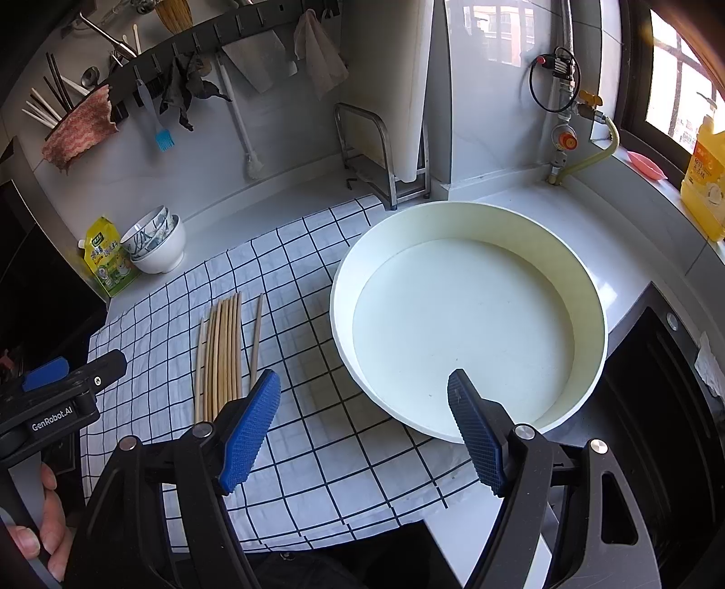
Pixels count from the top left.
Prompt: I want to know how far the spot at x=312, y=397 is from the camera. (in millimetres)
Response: It's about 291 millimetres away.

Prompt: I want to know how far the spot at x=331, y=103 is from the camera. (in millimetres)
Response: It's about 458 millimetres away.

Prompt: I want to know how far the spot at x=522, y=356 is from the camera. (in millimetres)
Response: It's about 256 millimetres away.

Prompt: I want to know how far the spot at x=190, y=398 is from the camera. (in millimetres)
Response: It's about 306 millimetres away.

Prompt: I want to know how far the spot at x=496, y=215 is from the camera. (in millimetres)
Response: It's about 318 millimetres away.

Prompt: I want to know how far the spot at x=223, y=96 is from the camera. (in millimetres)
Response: It's about 333 millimetres away.

